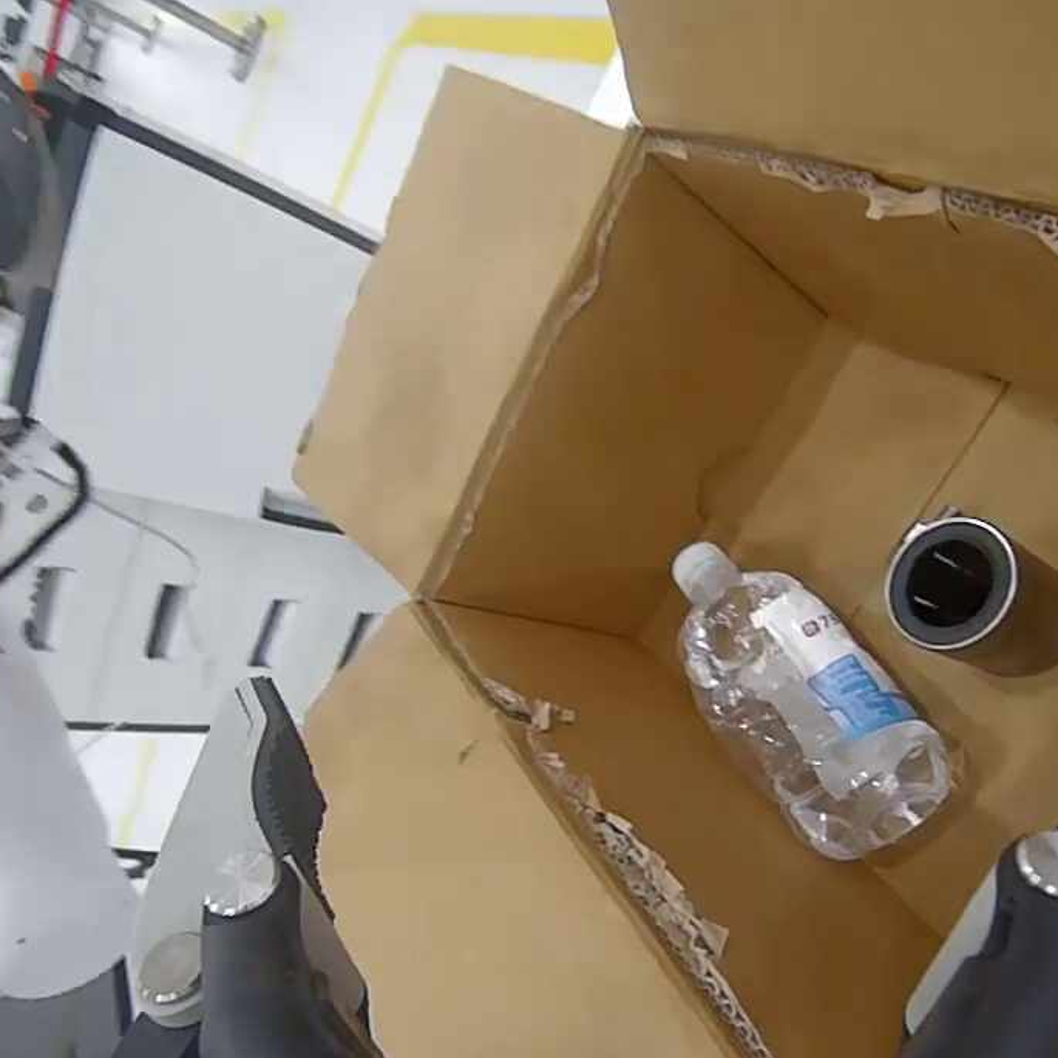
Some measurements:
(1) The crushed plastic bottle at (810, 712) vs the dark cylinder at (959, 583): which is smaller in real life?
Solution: the dark cylinder
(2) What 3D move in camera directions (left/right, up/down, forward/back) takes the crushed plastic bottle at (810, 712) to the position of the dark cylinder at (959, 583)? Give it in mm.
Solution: 49 mm to the right; 59 mm up; 48 mm back
